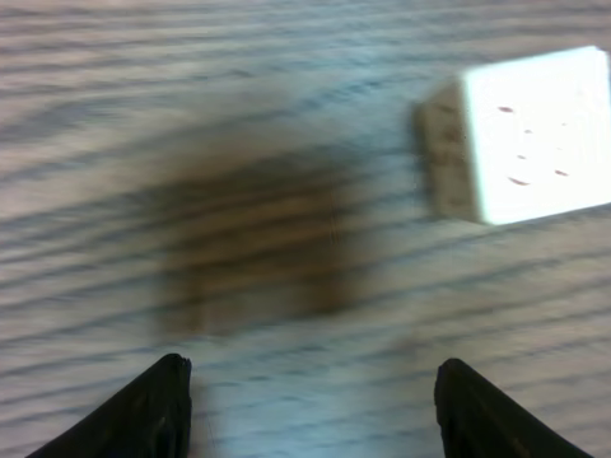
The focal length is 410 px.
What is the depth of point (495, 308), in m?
0.12
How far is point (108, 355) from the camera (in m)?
0.11
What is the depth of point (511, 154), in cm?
8.0
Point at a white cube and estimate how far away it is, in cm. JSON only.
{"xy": [517, 120], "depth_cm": 7.9}
